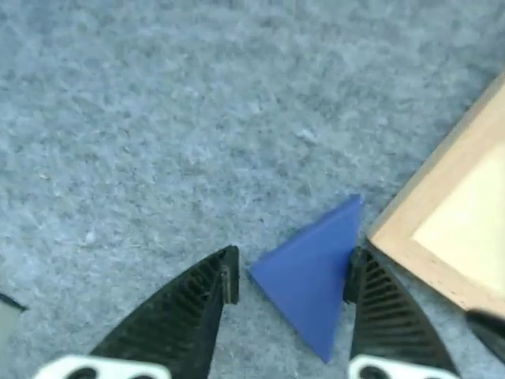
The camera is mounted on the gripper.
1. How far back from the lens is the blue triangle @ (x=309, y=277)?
Looking through the camera, the blue triangle @ (x=309, y=277) is about 12.3 cm away.
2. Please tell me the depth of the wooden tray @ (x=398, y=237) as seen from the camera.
The scene depth at the wooden tray @ (x=398, y=237) is 11.5 cm.
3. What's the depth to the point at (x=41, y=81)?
The z-distance from the camera to the point at (x=41, y=81) is 12.5 cm.
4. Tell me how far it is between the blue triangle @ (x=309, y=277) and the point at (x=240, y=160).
The vector from the blue triangle @ (x=309, y=277) to the point at (x=240, y=160) has a length of 4.7 cm.
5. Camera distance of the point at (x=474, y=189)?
Seen from the camera, the point at (x=474, y=189) lies at a depth of 11.4 cm.
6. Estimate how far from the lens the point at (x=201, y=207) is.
The point at (x=201, y=207) appears at a camera distance of 12.9 cm.
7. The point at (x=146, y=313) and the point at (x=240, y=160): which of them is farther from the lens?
Given the point at (x=146, y=313) and the point at (x=240, y=160), the farther one from the lens is the point at (x=240, y=160).
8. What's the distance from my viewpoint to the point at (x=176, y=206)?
In this image, the depth of the point at (x=176, y=206) is roughly 13.0 cm.
